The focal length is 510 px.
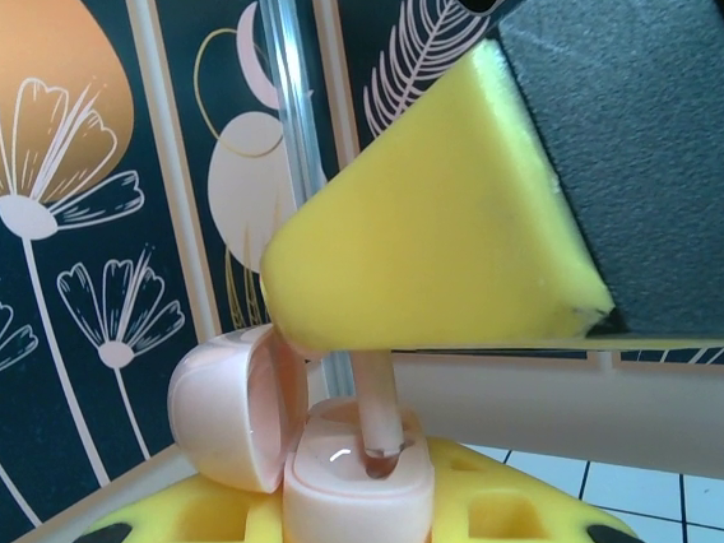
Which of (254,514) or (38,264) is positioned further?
(38,264)

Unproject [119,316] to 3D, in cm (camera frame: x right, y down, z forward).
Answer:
(-27.6, 5.2, 56.4)

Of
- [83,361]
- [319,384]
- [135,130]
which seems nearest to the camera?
[83,361]

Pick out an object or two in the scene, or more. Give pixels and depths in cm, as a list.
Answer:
- open pink charging case (354, 492): 6.3 cm
- pale pink earbud (376, 417): 7.2 cm

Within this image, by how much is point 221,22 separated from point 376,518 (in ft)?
2.604

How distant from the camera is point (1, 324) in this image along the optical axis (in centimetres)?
46.1

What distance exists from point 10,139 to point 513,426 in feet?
2.408

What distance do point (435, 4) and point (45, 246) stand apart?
22.73 inches

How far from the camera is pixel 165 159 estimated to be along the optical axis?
0.631 meters

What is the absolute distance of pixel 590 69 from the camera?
0.172ft

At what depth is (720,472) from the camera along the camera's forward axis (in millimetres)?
636

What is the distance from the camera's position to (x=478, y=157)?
0.053 metres

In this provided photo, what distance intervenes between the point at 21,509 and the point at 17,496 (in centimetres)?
1.3

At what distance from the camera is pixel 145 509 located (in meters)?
0.067

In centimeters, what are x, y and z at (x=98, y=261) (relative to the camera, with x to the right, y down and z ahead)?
(-29.0, -1.0, 54.7)

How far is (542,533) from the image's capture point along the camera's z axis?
2.58 inches

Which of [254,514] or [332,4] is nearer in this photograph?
[254,514]

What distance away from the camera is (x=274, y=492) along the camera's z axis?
73mm
